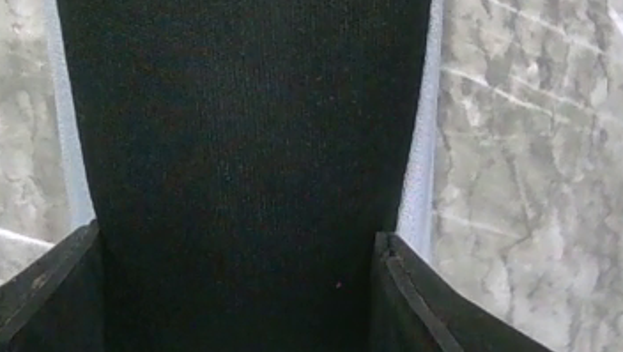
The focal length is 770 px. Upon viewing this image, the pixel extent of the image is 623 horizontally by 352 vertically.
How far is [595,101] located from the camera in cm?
19.8

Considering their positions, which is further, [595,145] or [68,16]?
[595,145]

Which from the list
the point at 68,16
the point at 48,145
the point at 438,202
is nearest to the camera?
the point at 68,16

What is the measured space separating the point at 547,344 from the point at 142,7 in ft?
0.477

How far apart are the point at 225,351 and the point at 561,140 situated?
10.6cm

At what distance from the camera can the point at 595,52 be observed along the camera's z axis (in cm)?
19.5

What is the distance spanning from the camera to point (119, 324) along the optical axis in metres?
0.139

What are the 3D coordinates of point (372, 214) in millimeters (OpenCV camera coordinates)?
(11, 7, 143)

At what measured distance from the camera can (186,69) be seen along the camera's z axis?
13.1 centimetres

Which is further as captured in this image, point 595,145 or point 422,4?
point 595,145

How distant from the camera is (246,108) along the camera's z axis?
134 millimetres

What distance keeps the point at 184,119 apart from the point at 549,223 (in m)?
0.112

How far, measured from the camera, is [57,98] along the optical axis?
6.66 inches

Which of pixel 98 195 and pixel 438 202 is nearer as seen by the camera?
pixel 98 195

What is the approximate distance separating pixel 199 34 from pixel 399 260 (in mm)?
51

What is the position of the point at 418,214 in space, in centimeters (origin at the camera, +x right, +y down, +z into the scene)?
(2.6, 0.9, 19.0)

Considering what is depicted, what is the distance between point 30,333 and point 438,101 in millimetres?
121

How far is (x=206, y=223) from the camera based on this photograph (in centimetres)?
13.7

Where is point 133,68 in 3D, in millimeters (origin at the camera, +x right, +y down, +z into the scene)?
(-31, -19, 131)

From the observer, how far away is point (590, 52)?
195 millimetres

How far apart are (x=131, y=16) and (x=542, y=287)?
13.4 cm

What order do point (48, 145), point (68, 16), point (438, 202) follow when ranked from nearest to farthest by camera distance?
point (68, 16)
point (48, 145)
point (438, 202)

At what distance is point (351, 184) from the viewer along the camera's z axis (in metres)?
0.141
